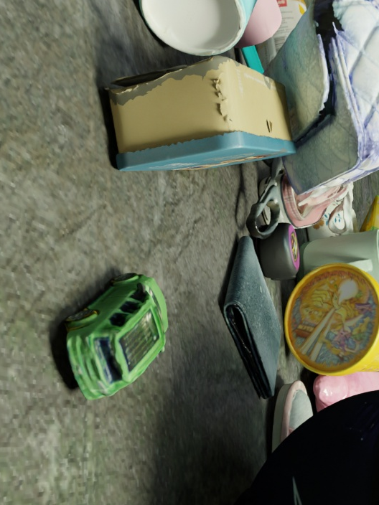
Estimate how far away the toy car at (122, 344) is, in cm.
35.3
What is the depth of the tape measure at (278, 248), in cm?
66.5
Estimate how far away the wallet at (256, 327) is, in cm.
60.4
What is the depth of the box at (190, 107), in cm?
46.1
